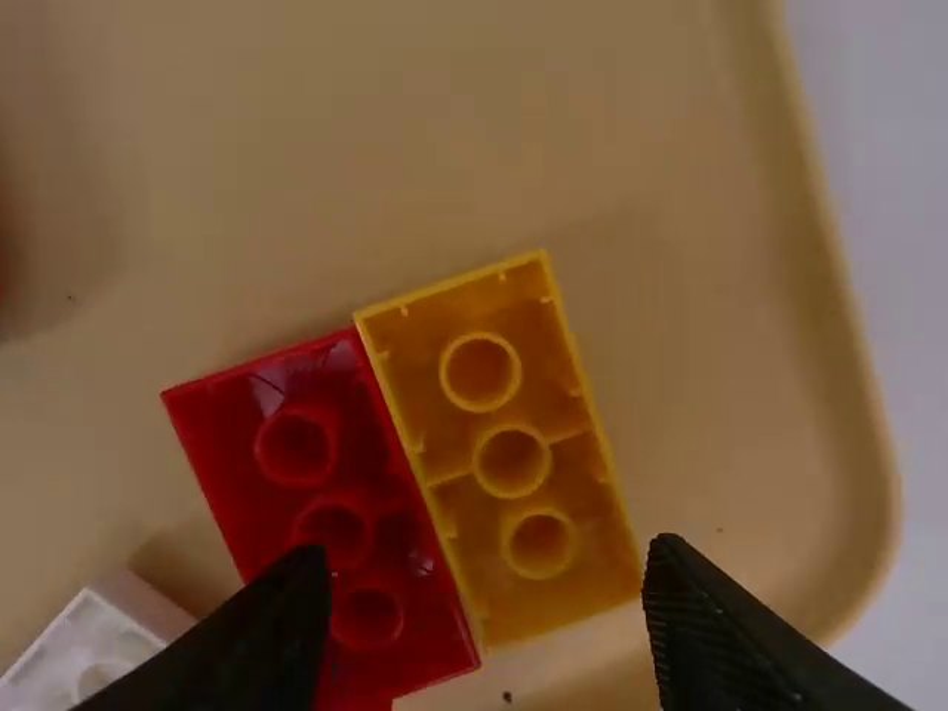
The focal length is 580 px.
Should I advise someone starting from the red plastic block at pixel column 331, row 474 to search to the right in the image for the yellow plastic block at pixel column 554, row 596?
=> yes
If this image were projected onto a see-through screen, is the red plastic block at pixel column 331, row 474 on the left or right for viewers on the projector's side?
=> left
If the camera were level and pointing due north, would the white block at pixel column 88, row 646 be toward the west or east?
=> west
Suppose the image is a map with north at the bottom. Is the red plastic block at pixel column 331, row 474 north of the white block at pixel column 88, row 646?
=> no
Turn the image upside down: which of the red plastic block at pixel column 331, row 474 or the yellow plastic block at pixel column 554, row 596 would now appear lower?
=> the red plastic block
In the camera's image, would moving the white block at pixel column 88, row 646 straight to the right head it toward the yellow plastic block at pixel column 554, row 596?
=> yes
